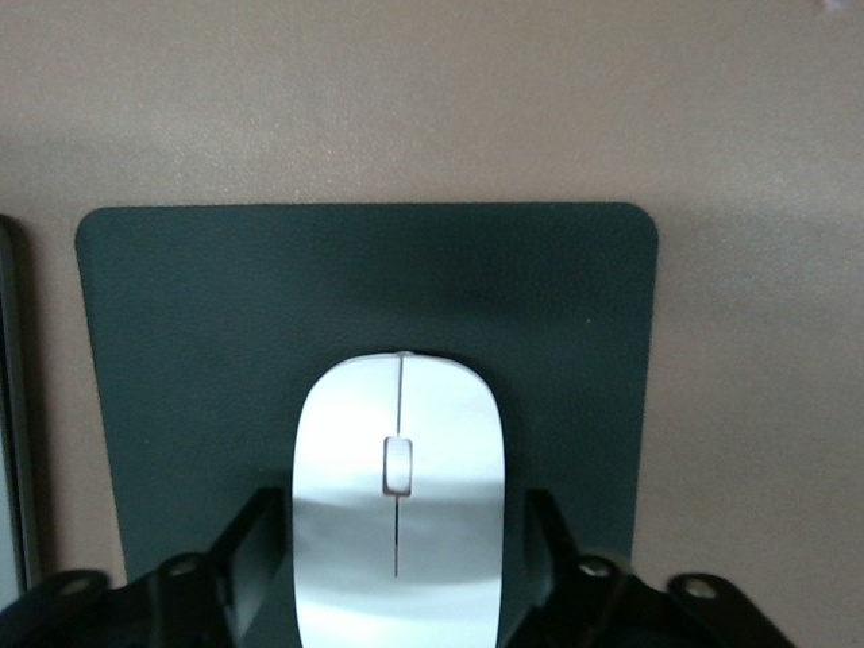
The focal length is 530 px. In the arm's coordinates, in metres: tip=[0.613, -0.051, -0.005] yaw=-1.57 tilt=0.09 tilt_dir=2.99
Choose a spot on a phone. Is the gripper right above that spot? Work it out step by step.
Phone: pixel (14, 486)
Going straight down, the gripper lands at: (403, 527)
Gap right in the picture ≈ -0.114 m
Gap up in the picture ≈ 0.020 m
Picture right, in the arm's axes = (cos(yaw), sin(yaw)) = (cos(-1.57), sin(-1.57)) = (0.001, -1.000)
Picture up, in the arm's axes = (-sin(yaw), cos(yaw)) = (1.000, 0.001)
Move = gap right × picture right + gap up × picture up = -0.114 × (0.001, -1.000) + 0.020 × (1.000, 0.001) = (0.020, 0.114) m
Goal = tip + move = (0.613, -0.051) + (0.020, 0.114) = (0.633, 0.063) m
Length of the move = √(0.020² + 0.114²) = 0.116 m
Lined up (within 0.02 m)? 0.116 ≥ 0.02, so no
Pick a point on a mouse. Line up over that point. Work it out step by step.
Mouse: pixel (397, 475)
Going straight down, the gripper lands at: (403, 527)
Gap right in the picture ≈ 0.000 m
Gap up in the picture ≈ 0.026 m
Picture right, in the arm's axes = (cos(yaw), sin(yaw)) = (cos(-1.57), sin(-1.57)) = (0.001, -1.000)
Picture up, in the arm's axes = (-sin(yaw), cos(yaw)) = (1.000, 0.001)
Move = gap right × picture right + gap up × picture up = 0.000 × (0.001, -1.000) + 0.026 × (1.000, 0.001) = (0.026, 0.000) m
Goal = tip + move = (0.613, -0.051) + (0.026, 0.000) = (0.639, -0.051) m
Length of the move = √(0.026² + 0.000²) = 0.026 m
Already lined up (within 0.02 m)? 0.026 ≥ 0.02, so no
